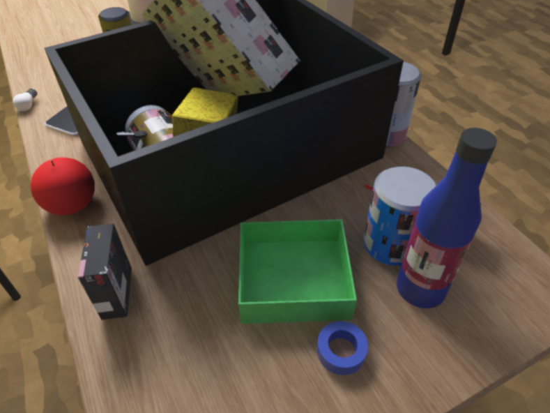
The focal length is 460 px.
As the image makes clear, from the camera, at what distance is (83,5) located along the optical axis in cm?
115.2

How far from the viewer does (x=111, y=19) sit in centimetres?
79.5

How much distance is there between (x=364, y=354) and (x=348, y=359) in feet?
0.06

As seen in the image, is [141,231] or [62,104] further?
[62,104]

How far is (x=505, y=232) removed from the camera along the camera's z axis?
0.63 metres

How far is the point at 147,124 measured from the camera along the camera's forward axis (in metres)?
0.67

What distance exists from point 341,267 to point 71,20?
92.2cm

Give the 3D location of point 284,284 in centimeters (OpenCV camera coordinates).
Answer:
(1.2, 9.7, 57.0)

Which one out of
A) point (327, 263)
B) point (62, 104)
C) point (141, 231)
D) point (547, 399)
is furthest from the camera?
point (547, 399)

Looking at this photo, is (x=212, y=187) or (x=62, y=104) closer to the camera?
(x=212, y=187)

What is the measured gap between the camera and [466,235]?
453 mm

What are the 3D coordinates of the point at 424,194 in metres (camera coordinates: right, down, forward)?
(0.170, -0.013, 0.524)

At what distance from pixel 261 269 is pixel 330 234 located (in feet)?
0.33

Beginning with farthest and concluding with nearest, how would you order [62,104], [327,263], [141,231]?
[62,104] > [327,263] > [141,231]

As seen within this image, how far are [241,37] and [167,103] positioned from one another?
11.08 inches

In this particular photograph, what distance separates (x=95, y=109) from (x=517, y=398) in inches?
55.42

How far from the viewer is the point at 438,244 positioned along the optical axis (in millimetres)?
466

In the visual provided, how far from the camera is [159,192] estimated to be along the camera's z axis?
1.733 ft

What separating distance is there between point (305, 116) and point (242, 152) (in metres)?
0.09

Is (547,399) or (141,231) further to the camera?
(547,399)

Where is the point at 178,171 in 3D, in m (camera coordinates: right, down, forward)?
(-0.109, -0.040, 0.524)

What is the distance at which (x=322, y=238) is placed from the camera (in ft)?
2.01

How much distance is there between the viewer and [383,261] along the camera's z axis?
0.59 m
